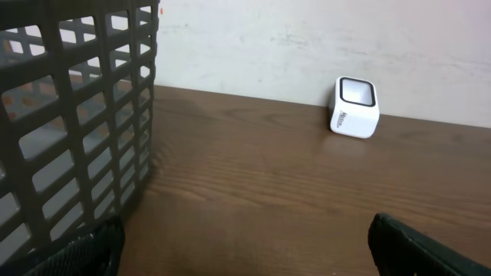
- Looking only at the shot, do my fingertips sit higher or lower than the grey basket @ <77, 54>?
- Lower.
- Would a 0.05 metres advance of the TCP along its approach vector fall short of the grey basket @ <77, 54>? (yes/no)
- Yes.
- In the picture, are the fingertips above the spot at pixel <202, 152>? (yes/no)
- No.
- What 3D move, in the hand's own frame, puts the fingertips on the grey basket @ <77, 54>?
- 9.0 centimetres to the left, 5.4 centimetres up and 6.8 centimetres forward.
